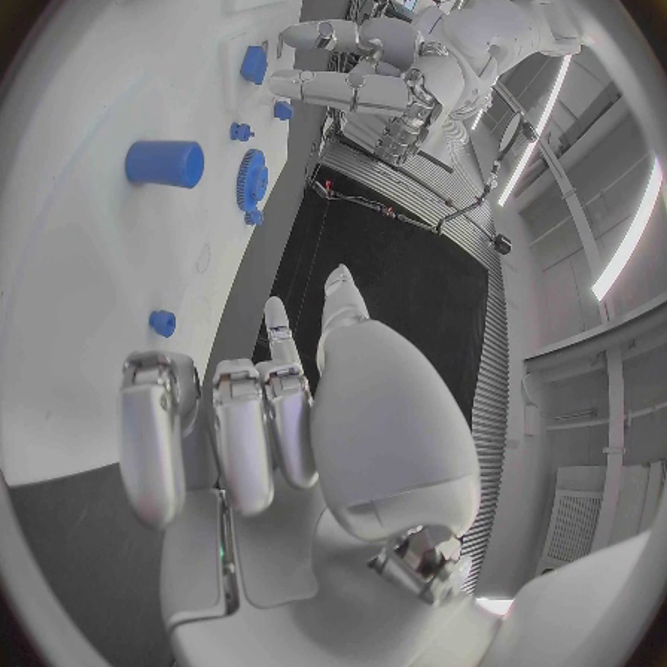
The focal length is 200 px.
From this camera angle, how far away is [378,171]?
1.21 meters

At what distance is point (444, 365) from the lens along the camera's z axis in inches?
41.92

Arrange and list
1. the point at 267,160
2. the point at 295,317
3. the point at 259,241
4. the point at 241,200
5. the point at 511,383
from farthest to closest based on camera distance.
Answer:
the point at 511,383
the point at 295,317
the point at 259,241
the point at 267,160
the point at 241,200

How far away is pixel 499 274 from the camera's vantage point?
1456mm

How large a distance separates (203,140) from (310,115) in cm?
40.5

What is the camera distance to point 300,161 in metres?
0.44

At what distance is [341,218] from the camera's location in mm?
975

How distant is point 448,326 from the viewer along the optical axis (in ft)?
3.58

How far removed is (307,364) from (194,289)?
2.387ft

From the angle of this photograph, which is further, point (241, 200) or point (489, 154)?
point (489, 154)

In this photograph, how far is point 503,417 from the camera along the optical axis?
126.0cm

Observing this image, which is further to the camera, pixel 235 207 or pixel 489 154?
pixel 489 154

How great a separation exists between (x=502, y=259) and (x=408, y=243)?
133.3 centimetres

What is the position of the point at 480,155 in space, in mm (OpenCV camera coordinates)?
(2227, -2189, 2120)

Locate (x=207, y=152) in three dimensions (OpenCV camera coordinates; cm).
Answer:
(-9.8, -11.4, 11.5)

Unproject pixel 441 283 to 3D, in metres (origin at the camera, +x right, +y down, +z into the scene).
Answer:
(0.649, -0.243, 1.096)

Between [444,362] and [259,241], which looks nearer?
[259,241]

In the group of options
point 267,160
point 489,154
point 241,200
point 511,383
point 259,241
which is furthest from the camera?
point 489,154

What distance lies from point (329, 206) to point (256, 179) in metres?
0.87

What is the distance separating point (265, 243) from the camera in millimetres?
376

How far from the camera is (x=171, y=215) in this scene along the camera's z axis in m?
0.10

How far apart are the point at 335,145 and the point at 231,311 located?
1356mm

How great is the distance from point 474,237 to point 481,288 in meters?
0.50
